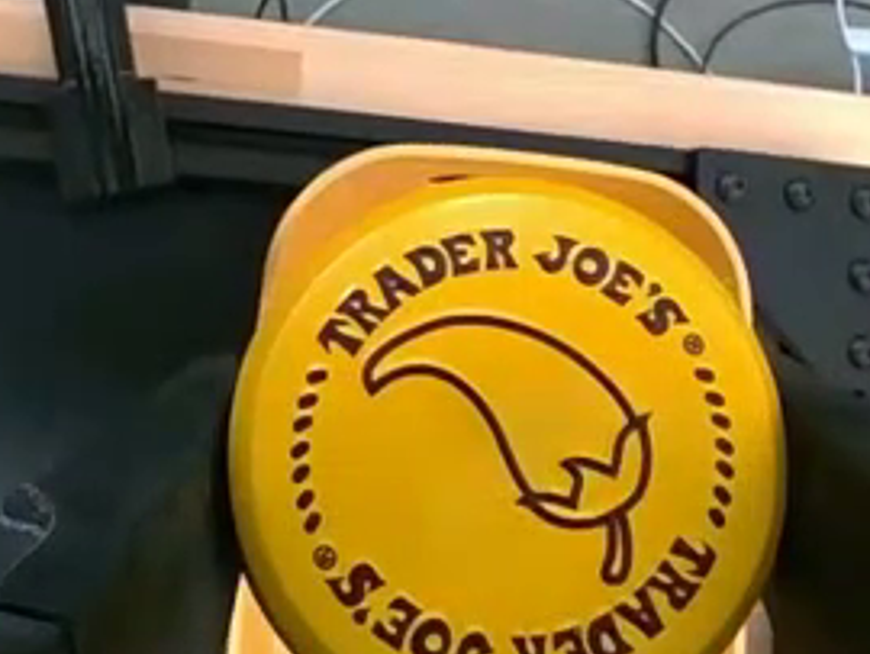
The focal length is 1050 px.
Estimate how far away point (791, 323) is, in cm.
27.6
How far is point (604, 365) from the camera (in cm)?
9.0
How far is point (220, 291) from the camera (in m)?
0.262
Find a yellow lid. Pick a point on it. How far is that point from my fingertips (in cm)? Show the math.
Where the fingertips would meet: pixel (514, 409), depth ≈ 10.9 cm
Yellow lid: pixel (504, 420), depth ≈ 8.9 cm
Ahead = object depth − fingertip depth = 8.9 − 10.9 = -2.0 cm
Right of the fingertips ≈ -0.3 cm
Down from the fingertips ≈ -0.2 cm
Distance = √(ahead² + right² + down²) = √((-2.0)² + (-0.3)² + (-0.2)²) = 2.0 cm
